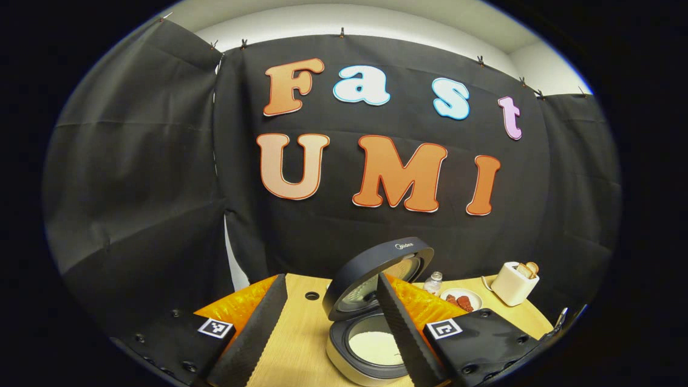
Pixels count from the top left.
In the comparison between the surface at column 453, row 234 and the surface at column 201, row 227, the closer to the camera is the surface at column 201, row 227.
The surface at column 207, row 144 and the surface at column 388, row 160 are 80 cm apart.
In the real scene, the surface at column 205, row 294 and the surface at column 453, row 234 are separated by 117 cm, point to point.
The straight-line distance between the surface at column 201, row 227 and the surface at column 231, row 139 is 48 cm.
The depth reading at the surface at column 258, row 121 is 75 cm.
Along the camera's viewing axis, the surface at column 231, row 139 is 77 cm out.
